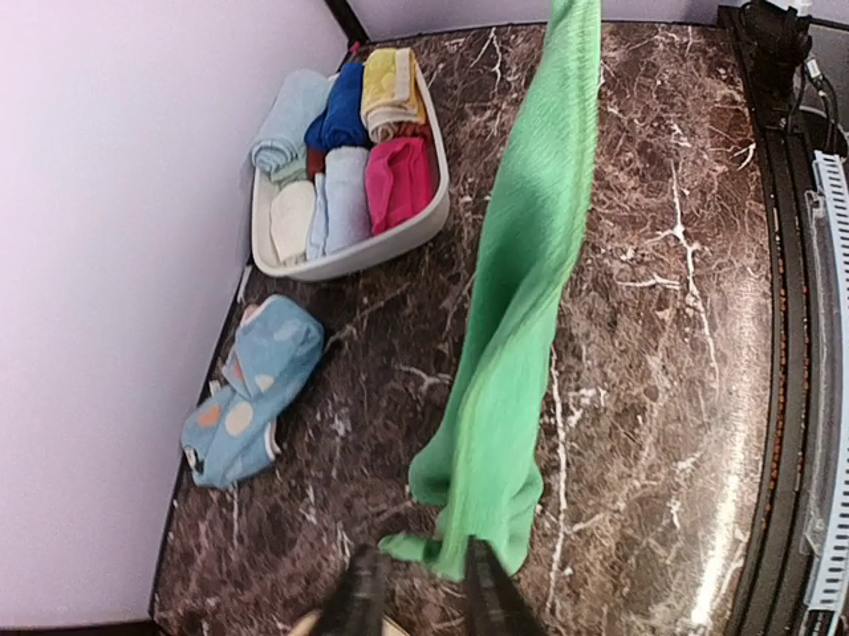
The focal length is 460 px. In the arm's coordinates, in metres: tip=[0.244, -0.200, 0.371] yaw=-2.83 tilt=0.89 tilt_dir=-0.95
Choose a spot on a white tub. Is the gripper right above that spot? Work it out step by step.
White tub: pixel (417, 231)
Spot straight below the gripper: (552, 514)
Error right in the image ≈ -0.114 m
Error up in the image ≈ 0.312 m
Image right, in the arm's axes = (cos(yaw), sin(yaw)) = (cos(-2.83), sin(-2.83)) = (-0.952, -0.307)
Image up, in the arm's axes = (-sin(yaw), cos(yaw)) = (0.307, -0.952)
Move = error right · image right + error up · image up = -0.114 · (-0.952, -0.307) + 0.312 · (0.307, -0.952) = (0.204, -0.262) m
Goal = tip + move = (0.244, -0.200) + (0.204, -0.262) = (0.448, -0.462) m
Length of the move = √(0.204² + (-0.262)²) = 0.332 m
Lined up (within 0.02 m)? 0.332 ≥ 0.02, so no
